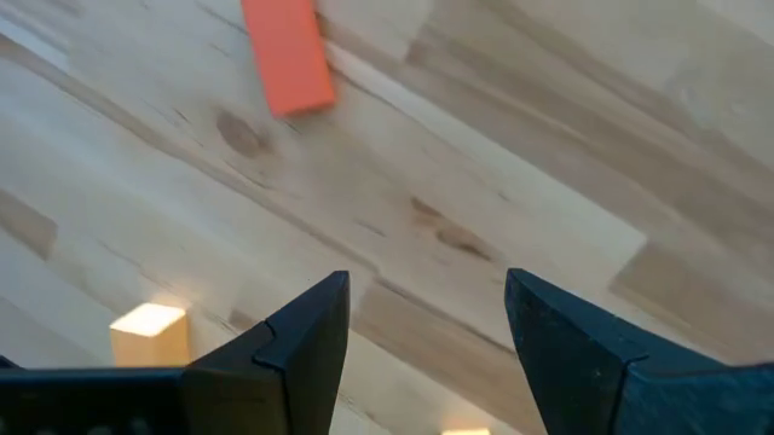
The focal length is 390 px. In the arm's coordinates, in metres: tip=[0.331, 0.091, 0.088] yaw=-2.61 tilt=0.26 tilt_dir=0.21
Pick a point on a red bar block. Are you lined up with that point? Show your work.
Red bar block: pixel (281, 19)
Where the gripper would land: (462, 206)
Error right in the picture ≈ -0.084 m
Error up in the picture ≈ 0.086 m
Picture right, in the arm's axes = (cos(yaw), sin(yaw)) = (cos(-2.61), sin(-2.61)) = (-0.862, -0.507)
Picture up, in the arm's axes = (-sin(yaw), cos(yaw)) = (0.507, -0.862)
Move = error right * picture right + error up * picture up = -0.084 * (-0.862, -0.507) + 0.086 * (0.507, -0.862) = (0.116, -0.032) m
Target = tip + move = (0.331, 0.091) + (0.116, -0.032) = (0.447, 0.059) m
Length of the move = sqrt(0.116^2 + (-0.032)^2) = 0.120 m
Lined up (within 0.02 m)? 0.120 >= 0.02, so no
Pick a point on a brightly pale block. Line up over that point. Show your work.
Brightly pale block: pixel (149, 332)
Where the gripper would land: (462, 206)
Error right in the picture ≈ -0.173 m
Error up in the picture ≈ -0.079 m
Picture right, in the arm's axes = (cos(yaw), sin(yaw)) = (cos(-2.61), sin(-2.61)) = (-0.862, -0.507)
Picture up, in the arm's axes = (-sin(yaw), cos(yaw)) = (0.507, -0.862)
Move = error right * picture right + error up * picture up = -0.173 * (-0.862, -0.507) + (-0.079) * (0.507, -0.862) = (0.109, 0.156) m
Target = tip + move = (0.331, 0.091) + (0.109, 0.156) = (0.440, 0.247) m
Length of the move = sqrt(0.109^2 + 0.156^2) = 0.190 m
Lined up to begin with (within 0.02 m)? 0.190 >= 0.02, so no
